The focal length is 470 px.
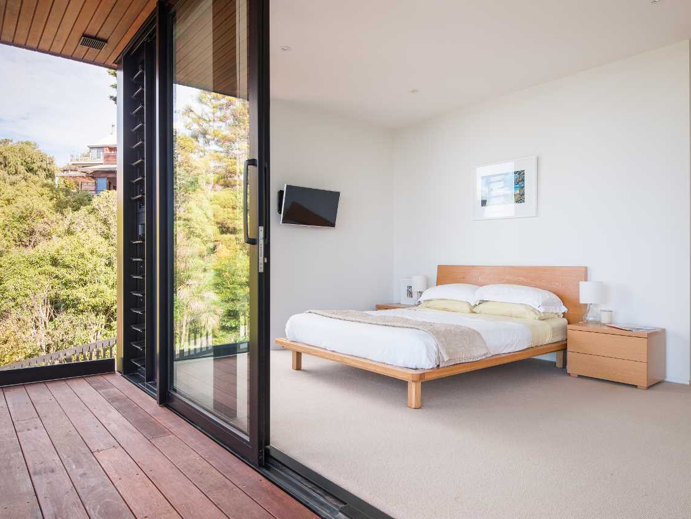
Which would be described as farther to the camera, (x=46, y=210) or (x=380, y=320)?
(x=46, y=210)

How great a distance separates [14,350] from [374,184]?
14.2ft

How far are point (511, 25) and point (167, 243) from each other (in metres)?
3.00

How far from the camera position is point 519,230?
4989 millimetres

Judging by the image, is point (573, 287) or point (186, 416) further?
point (573, 287)

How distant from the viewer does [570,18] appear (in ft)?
11.3

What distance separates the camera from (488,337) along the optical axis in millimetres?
3590

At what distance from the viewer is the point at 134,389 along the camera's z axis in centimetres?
352

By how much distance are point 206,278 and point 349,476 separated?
1319mm

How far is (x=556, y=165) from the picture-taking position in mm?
4685

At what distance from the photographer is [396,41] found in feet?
12.8

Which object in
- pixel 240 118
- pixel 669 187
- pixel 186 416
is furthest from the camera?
pixel 669 187

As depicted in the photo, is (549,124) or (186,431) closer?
(186,431)

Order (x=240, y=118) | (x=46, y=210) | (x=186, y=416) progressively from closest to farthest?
(x=240, y=118), (x=186, y=416), (x=46, y=210)

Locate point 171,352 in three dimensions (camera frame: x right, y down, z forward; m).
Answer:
(-1.12, 0.60, 3.06)

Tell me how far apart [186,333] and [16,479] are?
3.46 ft

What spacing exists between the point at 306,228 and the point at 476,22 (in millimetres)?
2948

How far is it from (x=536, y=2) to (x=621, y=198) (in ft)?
6.40

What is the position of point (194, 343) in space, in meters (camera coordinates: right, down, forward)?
(-0.89, 0.50, 2.80)

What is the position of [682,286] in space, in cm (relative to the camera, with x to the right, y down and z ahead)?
(277, 22, 379)

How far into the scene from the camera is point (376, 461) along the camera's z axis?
2249 mm

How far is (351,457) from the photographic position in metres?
2.30

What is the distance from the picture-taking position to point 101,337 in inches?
188
